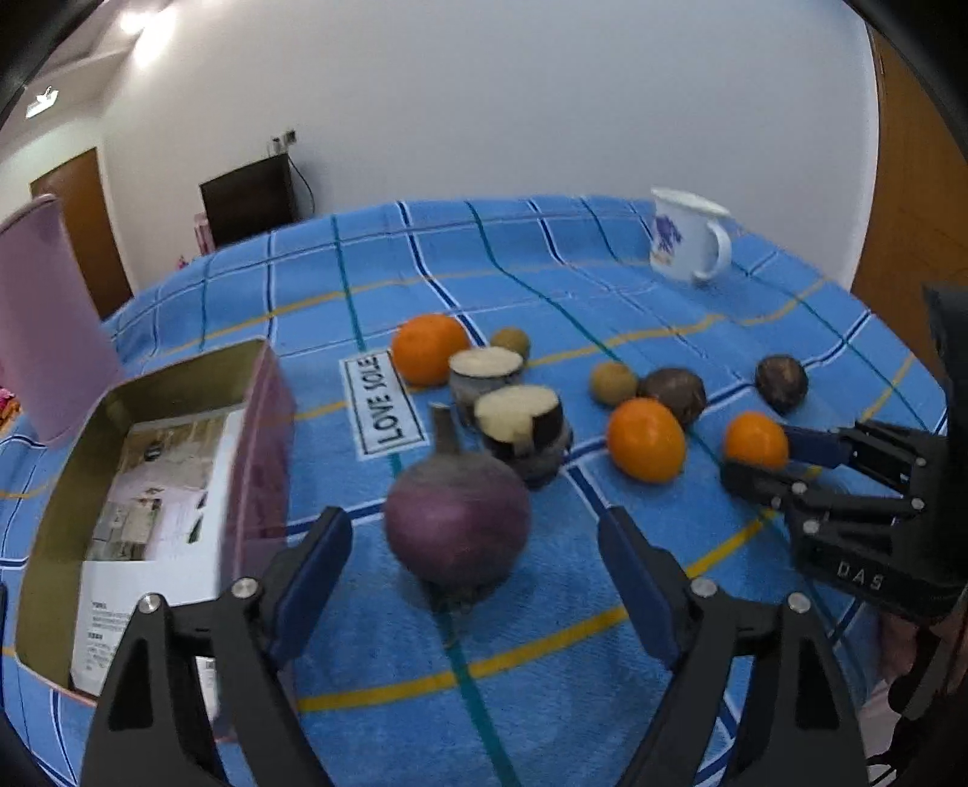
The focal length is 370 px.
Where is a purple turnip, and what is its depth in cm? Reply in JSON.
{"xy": [458, 509], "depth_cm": 10.8}
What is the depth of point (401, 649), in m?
0.111
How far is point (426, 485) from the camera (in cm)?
11.4
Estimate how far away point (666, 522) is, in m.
0.143
